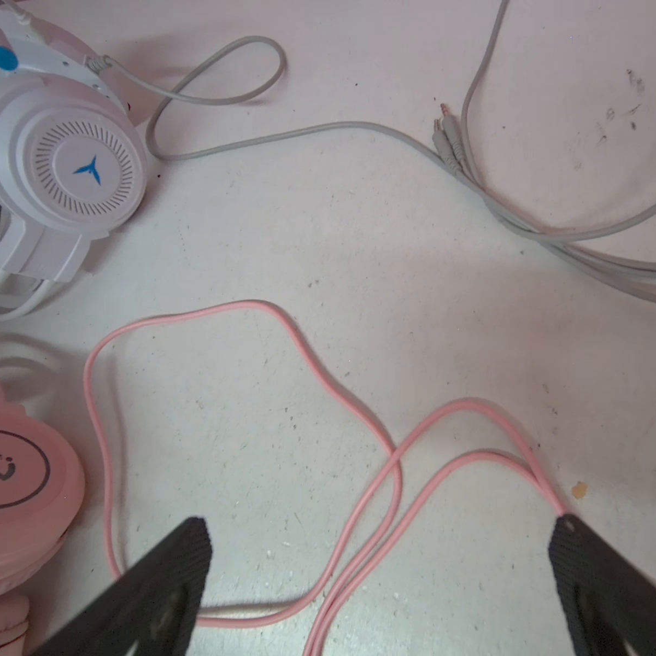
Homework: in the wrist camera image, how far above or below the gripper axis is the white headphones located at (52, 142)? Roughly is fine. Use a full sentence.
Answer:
According to the wrist camera, the white headphones located at (52, 142) sit relative to the claw's center line at 8 cm up.
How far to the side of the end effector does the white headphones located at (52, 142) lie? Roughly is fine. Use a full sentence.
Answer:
Centering the tool tip on the white headphones located at (52, 142) calls for a sideways translation of 20 cm to the left.
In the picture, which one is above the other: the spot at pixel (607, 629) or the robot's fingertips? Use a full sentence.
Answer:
In the picture, the robot's fingertips are above the spot at pixel (607, 629).
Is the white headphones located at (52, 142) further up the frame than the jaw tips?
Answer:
Yes.
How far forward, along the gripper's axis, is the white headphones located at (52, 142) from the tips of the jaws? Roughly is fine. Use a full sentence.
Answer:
Along the gripper's pointing direction, the white headphones located at (52, 142) lie ahead of the fingertips by 20 cm.
